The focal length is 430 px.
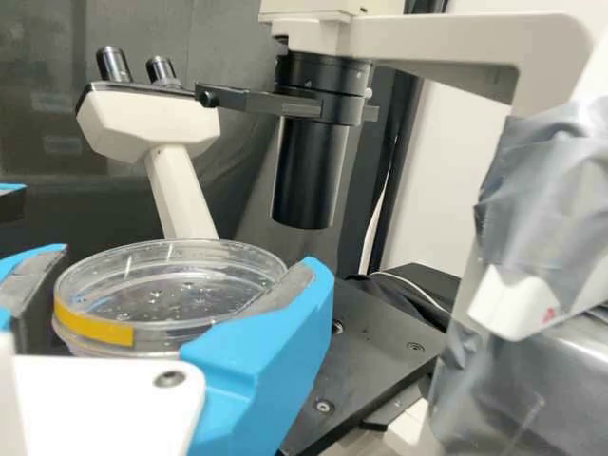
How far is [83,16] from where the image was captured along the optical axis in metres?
0.575

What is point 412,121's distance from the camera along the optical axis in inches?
35.22

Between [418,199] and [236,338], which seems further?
[418,199]

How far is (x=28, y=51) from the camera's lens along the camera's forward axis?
0.551 metres

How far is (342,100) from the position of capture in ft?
0.821

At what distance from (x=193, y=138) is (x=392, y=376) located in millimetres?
286

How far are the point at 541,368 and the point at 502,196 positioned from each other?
69 millimetres

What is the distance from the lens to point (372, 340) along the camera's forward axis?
1.021 ft

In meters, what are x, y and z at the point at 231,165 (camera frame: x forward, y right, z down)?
(0.787, -0.133, -0.114)

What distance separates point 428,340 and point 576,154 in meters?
0.205

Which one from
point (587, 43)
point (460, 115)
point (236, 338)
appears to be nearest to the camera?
point (236, 338)

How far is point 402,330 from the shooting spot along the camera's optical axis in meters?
0.330

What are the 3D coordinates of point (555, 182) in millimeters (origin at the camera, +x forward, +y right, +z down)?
(150, 88, -16)

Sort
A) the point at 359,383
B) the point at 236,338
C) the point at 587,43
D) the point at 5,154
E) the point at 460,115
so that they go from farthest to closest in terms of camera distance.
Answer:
the point at 460,115 > the point at 5,154 > the point at 359,383 > the point at 587,43 > the point at 236,338

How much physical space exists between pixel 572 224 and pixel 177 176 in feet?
1.069

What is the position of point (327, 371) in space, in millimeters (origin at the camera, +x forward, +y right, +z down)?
(271, 15, 91)

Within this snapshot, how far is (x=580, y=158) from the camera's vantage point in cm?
14.6

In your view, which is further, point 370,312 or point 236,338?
point 370,312

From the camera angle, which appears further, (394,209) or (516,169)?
(394,209)

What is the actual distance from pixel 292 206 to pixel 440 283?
65.5 centimetres

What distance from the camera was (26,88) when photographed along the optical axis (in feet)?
1.850

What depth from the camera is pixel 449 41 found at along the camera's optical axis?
19.0 centimetres
